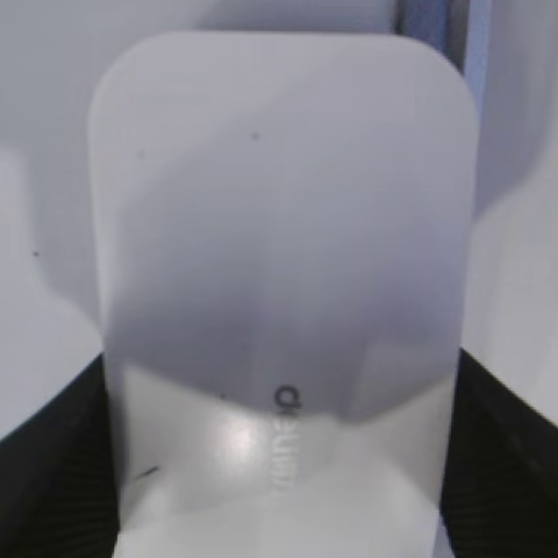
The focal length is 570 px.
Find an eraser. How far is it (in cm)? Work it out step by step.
Position in the image: (279, 198)
Edges: (100, 295), (463, 295)
Size in pixels = 463 - 100 = 363 px
True size ≈ 5.9 cm
Depth = focal length × true size / size in pixels = 570 × 5.9 / 363 = 9.3 cm
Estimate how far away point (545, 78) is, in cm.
12.8
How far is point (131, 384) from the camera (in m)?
0.096
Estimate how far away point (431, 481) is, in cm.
10.6
